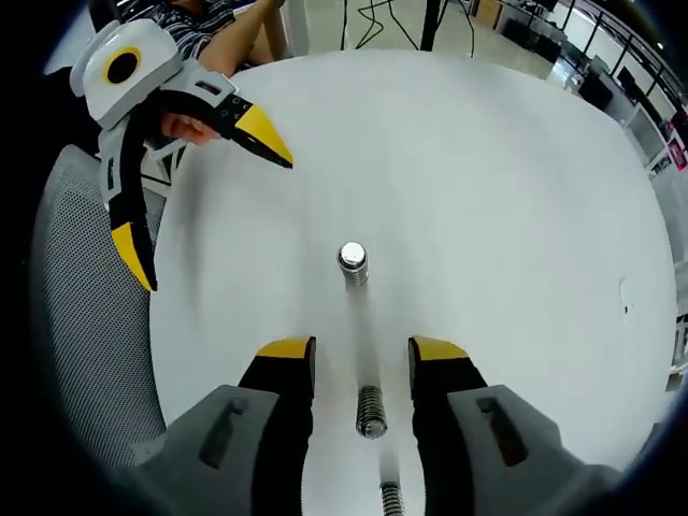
The surface at (411, 98) and the surface at (211, 199): which one is nearer to the camera?
[A] the surface at (211, 199)
[B] the surface at (411, 98)
Answer:
[A]
Distance of the surface at (346, 98) from camera < 51 centimeters?
[A] No
[B] Yes
Answer:
[B]
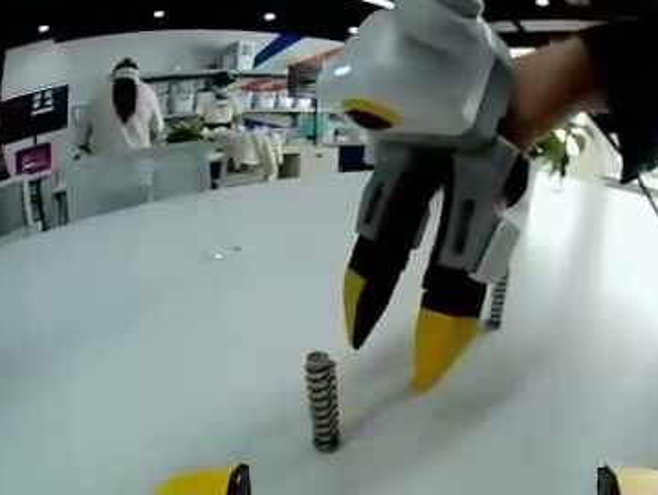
The surface at (488, 409) and the surface at (616, 299): which one is nearer to the camera?
[A] the surface at (488, 409)
[B] the surface at (616, 299)
Answer:
[A]
Distance of the surface at (154, 450) from camera < 50 centimeters?
[A] No
[B] Yes
Answer:
[B]
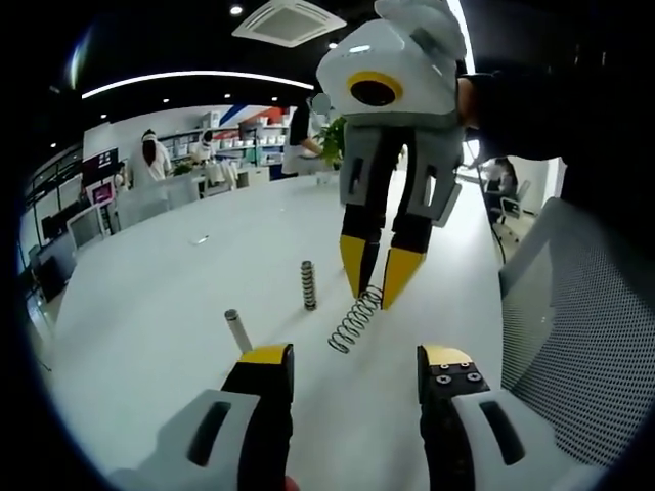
The surface at (170, 283) and the surface at (329, 337): which one is nearer to the camera?
[A] the surface at (329, 337)
[B] the surface at (170, 283)
Answer:
[A]
Distance of the surface at (392, 371) from camera < 10 centimeters?
[A] No
[B] Yes
Answer:
[A]
